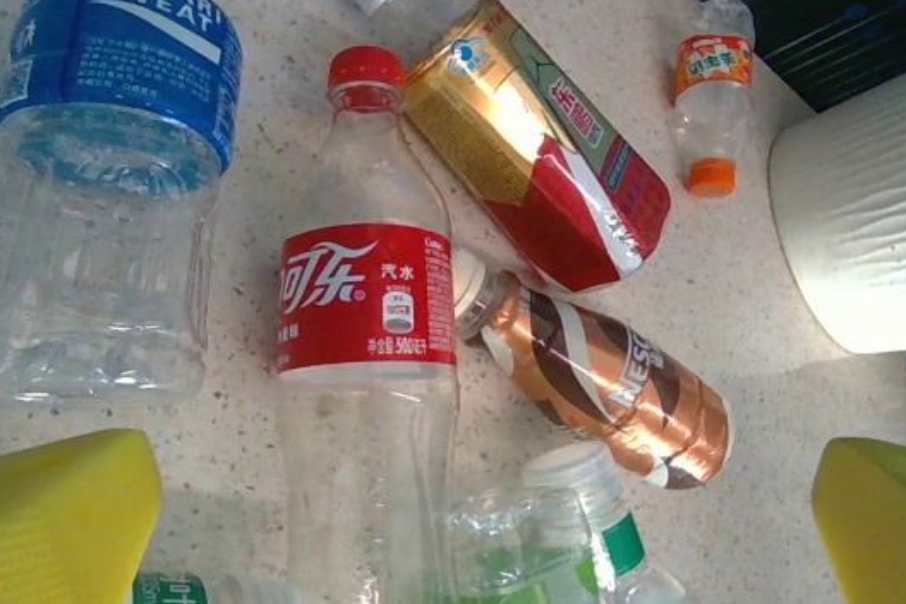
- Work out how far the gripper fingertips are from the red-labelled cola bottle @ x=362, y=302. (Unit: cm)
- approximately 12.3 centimeters
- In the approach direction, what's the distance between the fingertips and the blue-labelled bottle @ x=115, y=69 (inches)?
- approximately 4.1 inches
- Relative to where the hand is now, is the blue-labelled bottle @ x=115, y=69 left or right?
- left
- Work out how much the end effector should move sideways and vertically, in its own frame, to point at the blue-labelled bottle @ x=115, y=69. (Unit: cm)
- 9.8 centimeters to the left; 3.0 centimeters up
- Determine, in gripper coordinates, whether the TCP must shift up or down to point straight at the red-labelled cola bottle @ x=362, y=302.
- down
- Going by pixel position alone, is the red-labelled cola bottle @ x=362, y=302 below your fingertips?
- no
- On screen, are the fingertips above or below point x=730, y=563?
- above
